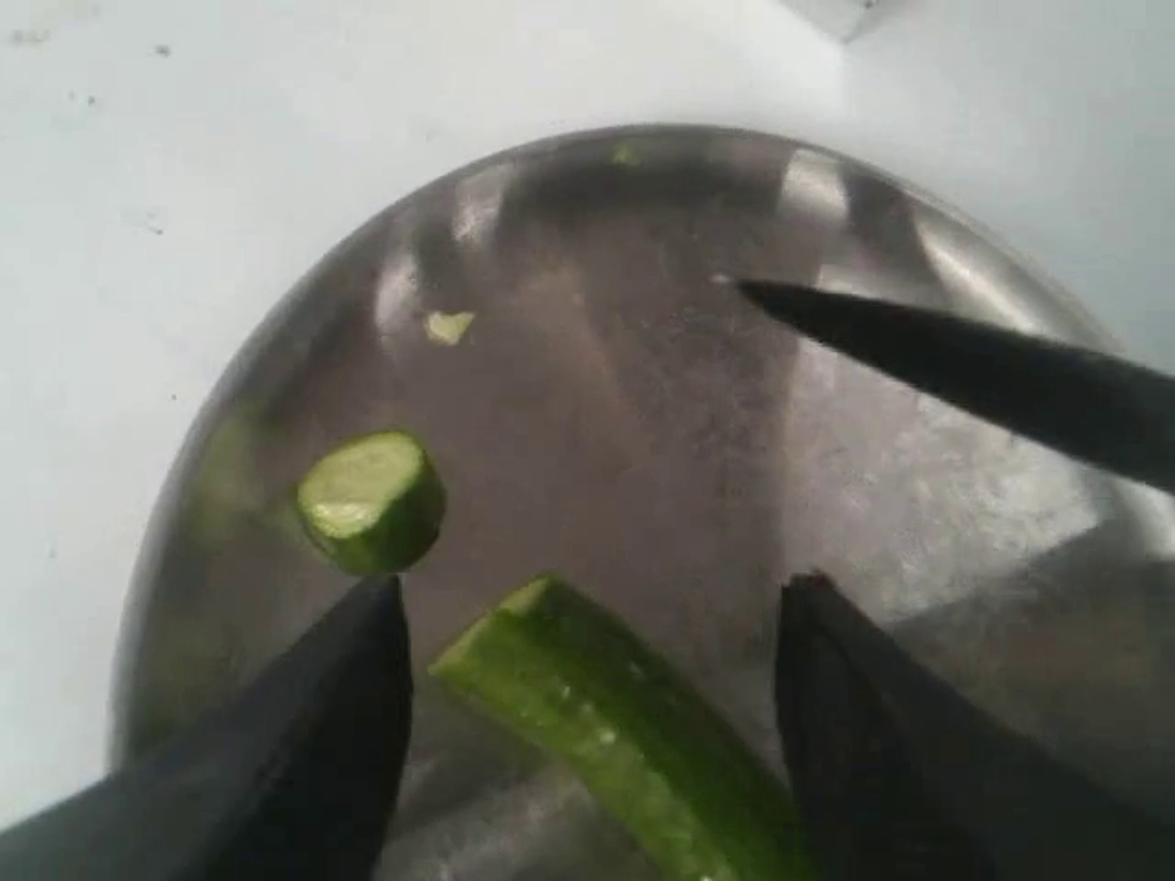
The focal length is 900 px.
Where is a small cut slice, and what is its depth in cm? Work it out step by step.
Location: (371, 501)
Endpoints: (311, 538), (437, 475)
Apparent span = sqrt((437 - 311)**2 + (538 - 475)**2) = 141 px
Real span ~ 2.7 cm
Depth = focal length * real span / apparent span = 900 * 2.7 / 141 = 17.2 cm
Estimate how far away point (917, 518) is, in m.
0.220
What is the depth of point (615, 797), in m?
0.156
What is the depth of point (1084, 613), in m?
0.224
